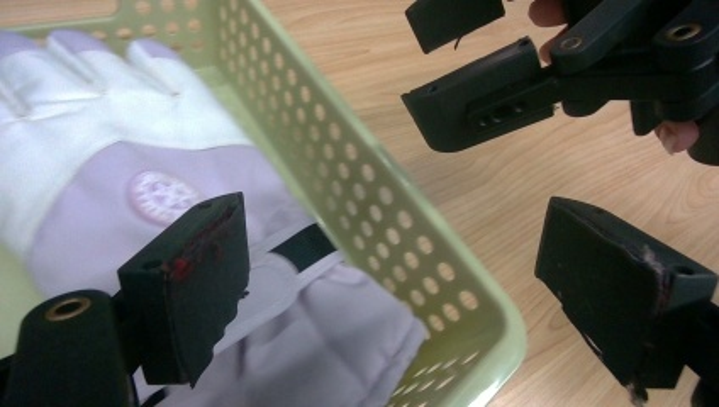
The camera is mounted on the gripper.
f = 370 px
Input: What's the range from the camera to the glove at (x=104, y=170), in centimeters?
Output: 14.7 cm
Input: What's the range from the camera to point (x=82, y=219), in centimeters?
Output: 13.9 cm
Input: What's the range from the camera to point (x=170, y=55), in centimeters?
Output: 20.3 cm
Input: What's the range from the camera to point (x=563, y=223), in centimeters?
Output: 8.7 cm
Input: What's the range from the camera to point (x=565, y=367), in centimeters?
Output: 22.5 cm
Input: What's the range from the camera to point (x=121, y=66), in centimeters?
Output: 18.2 cm
